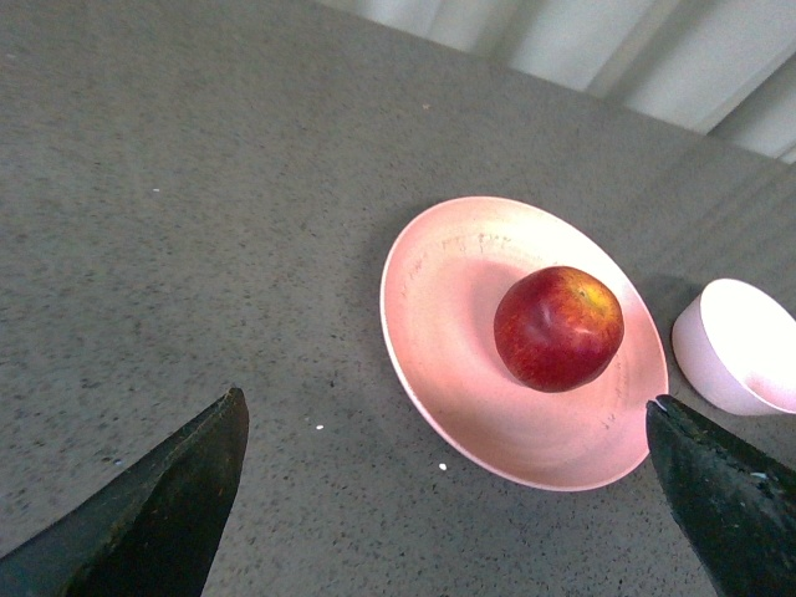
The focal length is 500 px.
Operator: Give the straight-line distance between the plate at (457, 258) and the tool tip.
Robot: The straight-line distance between the gripper tips and the plate is 29.0 cm.
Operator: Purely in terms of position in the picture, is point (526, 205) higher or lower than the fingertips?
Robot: In the picture, point (526, 205) appears higher than the fingertips.
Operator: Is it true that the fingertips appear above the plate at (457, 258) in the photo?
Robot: No.
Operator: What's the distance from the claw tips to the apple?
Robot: The apple is located 22.0 cm from the end effector's fingertips.
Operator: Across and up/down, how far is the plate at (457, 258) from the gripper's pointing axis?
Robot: To center the plate at (457, 258) on the tool axis, the gripper moves 3.8 cm right and 9.1 cm down.
